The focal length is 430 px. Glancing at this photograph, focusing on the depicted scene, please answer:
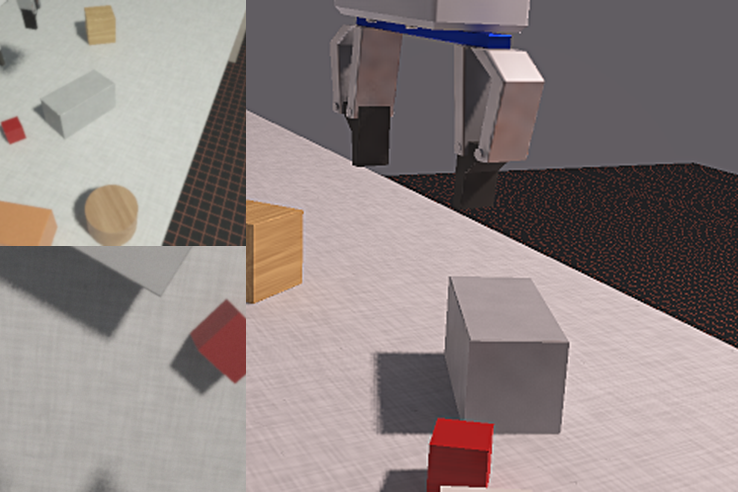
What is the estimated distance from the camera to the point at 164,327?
24.1 cm

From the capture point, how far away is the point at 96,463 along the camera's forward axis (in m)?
0.28

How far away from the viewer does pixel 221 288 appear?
23.2 centimetres

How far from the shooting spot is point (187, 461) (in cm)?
27.5
